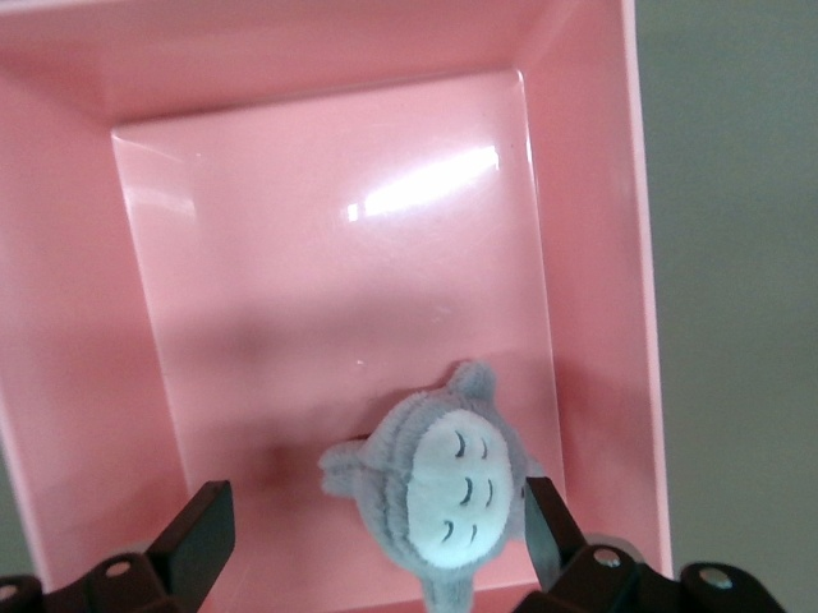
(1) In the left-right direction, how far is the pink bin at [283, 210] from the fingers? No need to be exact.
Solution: left by 57mm
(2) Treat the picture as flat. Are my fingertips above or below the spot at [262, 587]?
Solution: above
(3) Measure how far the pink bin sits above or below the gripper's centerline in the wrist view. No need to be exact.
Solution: up by 100mm
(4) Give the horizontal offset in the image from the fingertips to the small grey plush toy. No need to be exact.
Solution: right by 22mm
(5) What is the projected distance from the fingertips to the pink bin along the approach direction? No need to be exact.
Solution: 111mm
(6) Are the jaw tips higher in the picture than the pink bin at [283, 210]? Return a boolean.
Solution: false
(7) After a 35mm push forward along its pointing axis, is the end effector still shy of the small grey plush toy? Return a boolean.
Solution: true
